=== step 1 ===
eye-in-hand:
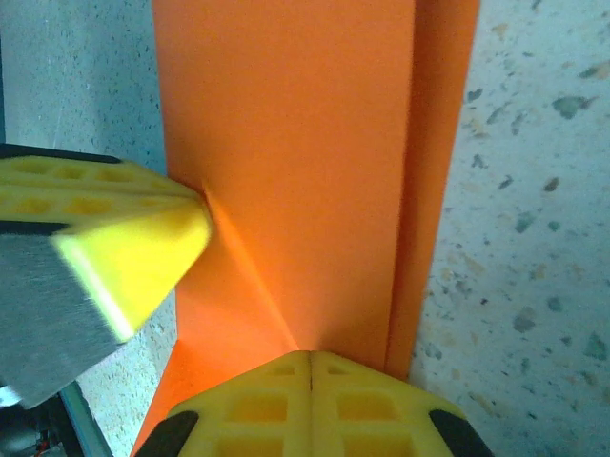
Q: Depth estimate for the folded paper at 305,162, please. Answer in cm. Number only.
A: 8.7
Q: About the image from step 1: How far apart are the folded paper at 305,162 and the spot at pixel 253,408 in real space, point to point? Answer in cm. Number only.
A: 5.3
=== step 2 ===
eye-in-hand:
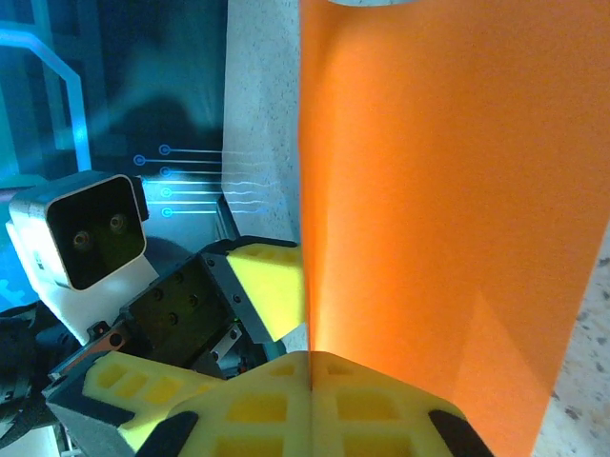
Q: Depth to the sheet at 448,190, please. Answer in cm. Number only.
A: 11.2
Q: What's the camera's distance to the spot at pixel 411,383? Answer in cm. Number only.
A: 13.3
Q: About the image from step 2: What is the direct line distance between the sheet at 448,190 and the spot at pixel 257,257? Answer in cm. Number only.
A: 11.1
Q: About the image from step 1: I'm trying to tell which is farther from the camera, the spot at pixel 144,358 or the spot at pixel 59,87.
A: spot at pixel 59,87
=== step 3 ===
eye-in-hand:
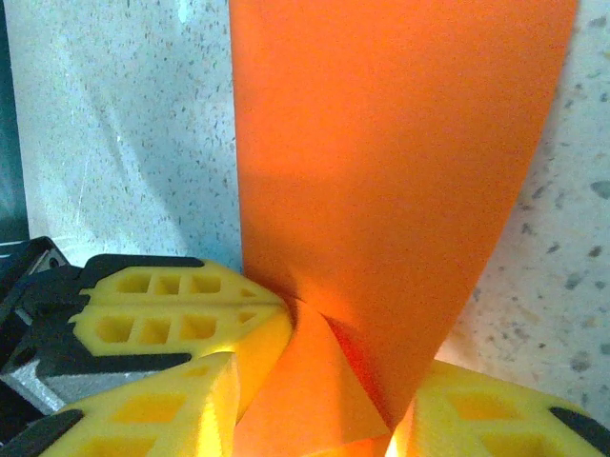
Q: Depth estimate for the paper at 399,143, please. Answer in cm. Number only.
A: 9.3
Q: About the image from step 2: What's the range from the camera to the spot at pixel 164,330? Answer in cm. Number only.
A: 18.5
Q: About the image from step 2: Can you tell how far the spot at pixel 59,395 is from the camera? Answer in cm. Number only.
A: 12.5
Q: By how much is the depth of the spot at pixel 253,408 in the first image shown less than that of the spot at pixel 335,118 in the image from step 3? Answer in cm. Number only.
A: 3.5
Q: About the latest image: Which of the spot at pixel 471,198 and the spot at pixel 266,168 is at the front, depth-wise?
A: spot at pixel 471,198
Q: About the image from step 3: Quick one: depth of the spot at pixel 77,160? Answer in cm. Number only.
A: 30.7
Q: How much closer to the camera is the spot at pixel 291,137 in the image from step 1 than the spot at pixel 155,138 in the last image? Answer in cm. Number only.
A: 10.8
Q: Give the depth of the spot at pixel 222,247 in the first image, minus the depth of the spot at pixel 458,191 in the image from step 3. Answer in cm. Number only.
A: 3.1
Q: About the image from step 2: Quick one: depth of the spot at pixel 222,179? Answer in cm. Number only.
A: 60.0
